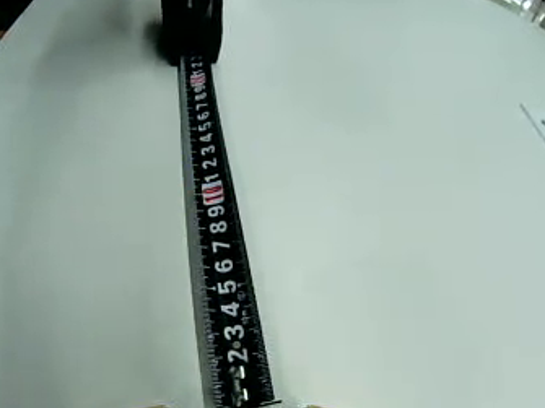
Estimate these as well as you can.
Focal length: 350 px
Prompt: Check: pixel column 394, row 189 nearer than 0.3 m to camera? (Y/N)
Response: Y.

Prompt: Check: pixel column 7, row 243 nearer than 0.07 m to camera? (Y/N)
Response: N.

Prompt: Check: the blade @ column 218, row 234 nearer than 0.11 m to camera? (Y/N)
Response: N.

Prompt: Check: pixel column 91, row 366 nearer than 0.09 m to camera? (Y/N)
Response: N.

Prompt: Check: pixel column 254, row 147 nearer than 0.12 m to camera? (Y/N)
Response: N.

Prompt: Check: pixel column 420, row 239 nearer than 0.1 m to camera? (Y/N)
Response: N.

